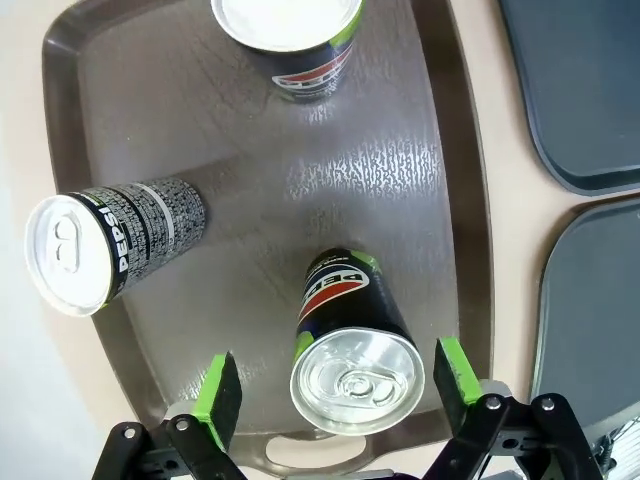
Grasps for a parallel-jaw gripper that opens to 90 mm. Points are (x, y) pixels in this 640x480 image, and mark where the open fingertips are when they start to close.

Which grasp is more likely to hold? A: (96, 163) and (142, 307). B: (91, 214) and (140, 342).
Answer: A

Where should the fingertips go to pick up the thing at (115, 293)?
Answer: [[77, 169], [131, 312]]

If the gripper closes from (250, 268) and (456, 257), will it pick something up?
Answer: No

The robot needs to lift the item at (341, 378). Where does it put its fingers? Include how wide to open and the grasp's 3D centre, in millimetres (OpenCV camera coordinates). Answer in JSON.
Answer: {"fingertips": [[273, 356], [434, 335]], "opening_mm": 74, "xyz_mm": [15, 46, 157]}

